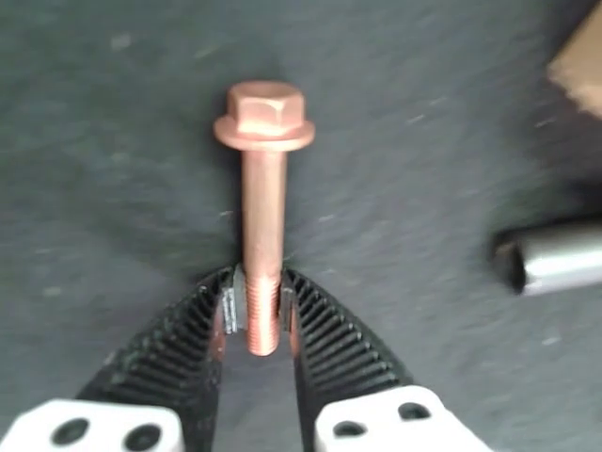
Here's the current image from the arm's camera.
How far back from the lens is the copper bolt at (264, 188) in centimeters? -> 11.2 centimetres
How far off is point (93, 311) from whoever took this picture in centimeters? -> 14.3 centimetres
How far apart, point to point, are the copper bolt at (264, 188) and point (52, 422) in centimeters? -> 6.7 centimetres
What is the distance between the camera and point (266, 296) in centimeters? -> 12.8 centimetres
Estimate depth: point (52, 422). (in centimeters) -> 7.1 centimetres
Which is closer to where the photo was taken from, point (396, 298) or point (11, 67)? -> Point (11, 67)
